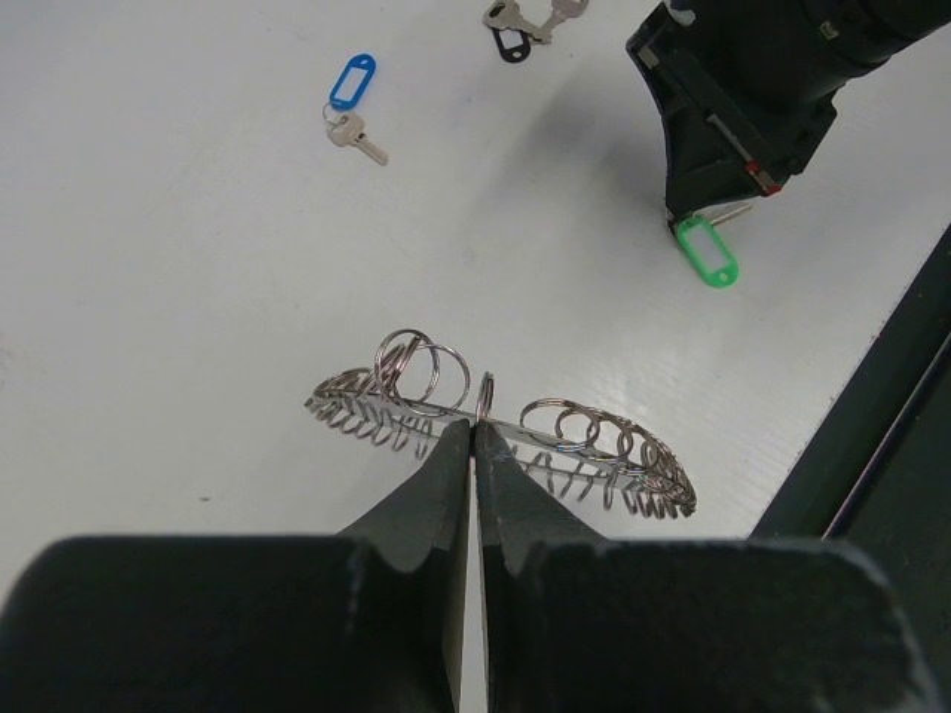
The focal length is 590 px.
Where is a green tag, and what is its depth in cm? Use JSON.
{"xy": [711, 259], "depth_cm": 35.6}
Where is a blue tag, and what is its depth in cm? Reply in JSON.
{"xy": [351, 85], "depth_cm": 41.8}
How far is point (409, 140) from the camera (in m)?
0.403
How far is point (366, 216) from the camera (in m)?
0.394
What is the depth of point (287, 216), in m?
0.402
